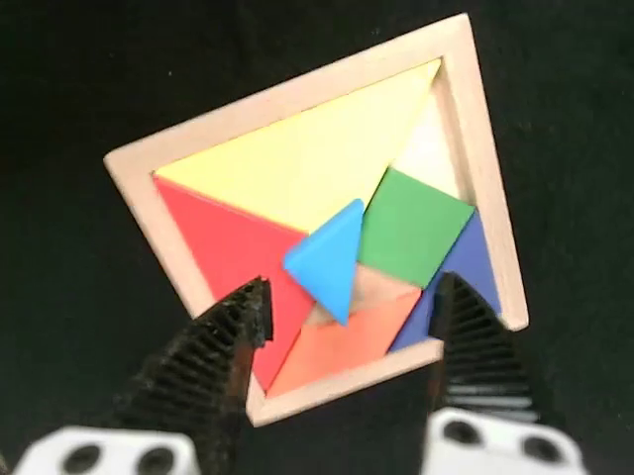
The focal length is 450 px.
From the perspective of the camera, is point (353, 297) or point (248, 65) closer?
point (248, 65)

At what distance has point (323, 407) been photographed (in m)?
0.199

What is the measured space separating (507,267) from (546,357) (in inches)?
2.19

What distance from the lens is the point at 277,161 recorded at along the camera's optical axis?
0.500 ft

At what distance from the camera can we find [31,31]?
0.134 m

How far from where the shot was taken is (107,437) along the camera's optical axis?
0.246ft

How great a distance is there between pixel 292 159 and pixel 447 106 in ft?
0.186

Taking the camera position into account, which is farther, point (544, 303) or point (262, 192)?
point (544, 303)

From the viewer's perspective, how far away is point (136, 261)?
0.164m

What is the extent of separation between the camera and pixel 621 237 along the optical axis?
0.186 meters

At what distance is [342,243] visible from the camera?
6.13 inches

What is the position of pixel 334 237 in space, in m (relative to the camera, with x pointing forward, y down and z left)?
(0.154, 0.002, -0.008)

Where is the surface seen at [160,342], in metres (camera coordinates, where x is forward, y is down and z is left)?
(0.177, 0.044, 0.059)

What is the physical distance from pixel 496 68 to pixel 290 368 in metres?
0.136

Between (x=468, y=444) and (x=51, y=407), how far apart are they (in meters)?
0.172

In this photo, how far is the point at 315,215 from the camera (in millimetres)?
161

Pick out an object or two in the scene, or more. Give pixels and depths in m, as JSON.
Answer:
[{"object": "orange triangle", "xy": [342, 345], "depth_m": 0.182}, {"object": "small light blue triangle", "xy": [328, 262], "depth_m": 0.157}, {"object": "square wooden tray", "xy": [139, 183], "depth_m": 0.149}, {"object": "green square", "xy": [415, 228], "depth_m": 0.167}, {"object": "large red triangle", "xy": [222, 242], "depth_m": 0.161}, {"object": "large yellow triangle", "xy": [297, 163], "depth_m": 0.154}]

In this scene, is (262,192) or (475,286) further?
(475,286)
